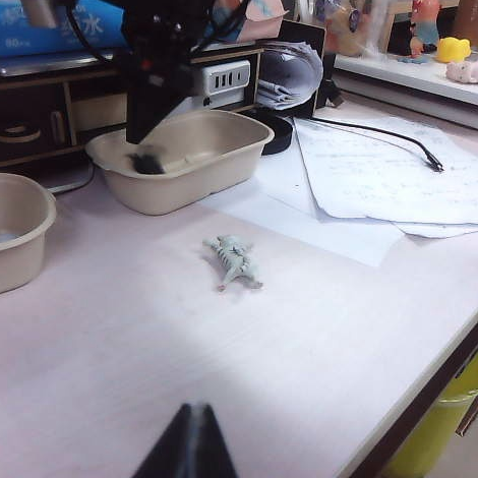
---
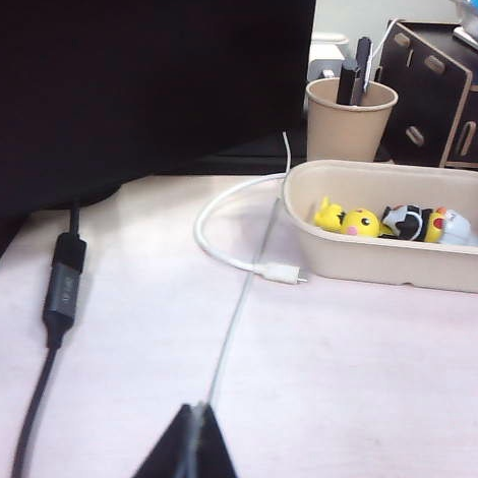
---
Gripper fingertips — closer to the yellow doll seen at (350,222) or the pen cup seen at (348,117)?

The yellow doll

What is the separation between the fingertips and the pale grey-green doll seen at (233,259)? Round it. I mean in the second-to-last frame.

0.26 m

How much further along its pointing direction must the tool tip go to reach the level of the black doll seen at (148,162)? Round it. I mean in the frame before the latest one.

0.40 m

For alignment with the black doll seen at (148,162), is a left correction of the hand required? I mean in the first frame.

Yes

